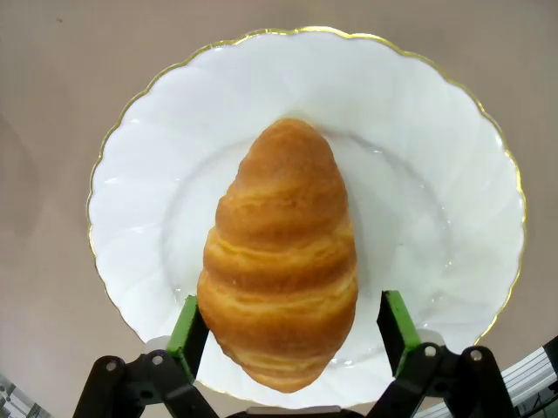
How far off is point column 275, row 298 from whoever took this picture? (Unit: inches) 4.2
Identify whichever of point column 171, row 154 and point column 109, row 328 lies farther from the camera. point column 109, row 328
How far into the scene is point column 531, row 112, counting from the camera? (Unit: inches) 4.0
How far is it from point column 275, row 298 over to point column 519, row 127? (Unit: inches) 5.0
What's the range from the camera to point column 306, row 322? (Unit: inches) 4.2
